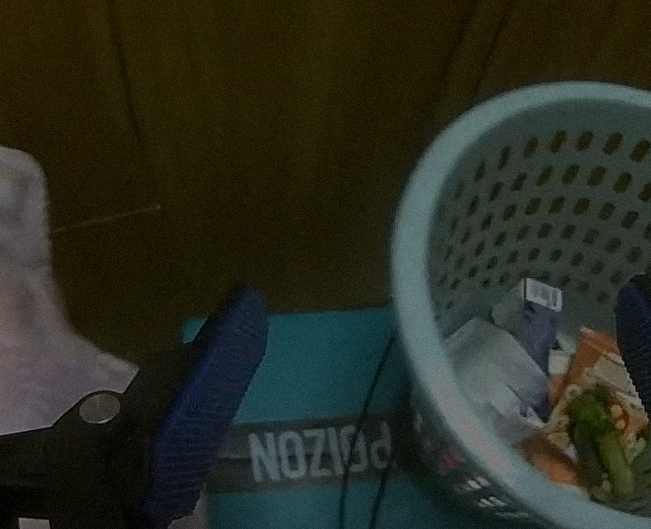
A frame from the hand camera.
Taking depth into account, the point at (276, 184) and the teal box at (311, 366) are 17.9 centimeters apart.
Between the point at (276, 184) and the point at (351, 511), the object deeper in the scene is the point at (276, 184).
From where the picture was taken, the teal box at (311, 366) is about 49.0 centimeters away.
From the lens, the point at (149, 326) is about 71.4 centimeters away.
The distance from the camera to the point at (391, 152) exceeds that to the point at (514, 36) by 8.7 centimeters.
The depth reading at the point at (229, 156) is 50.2 centimeters.
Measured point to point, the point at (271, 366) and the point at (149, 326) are 28.6 centimeters apart.
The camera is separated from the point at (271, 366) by 48.9 centimeters.
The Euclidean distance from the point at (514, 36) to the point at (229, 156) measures 28.1 centimeters.
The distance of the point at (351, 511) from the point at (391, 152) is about 33.9 centimeters.
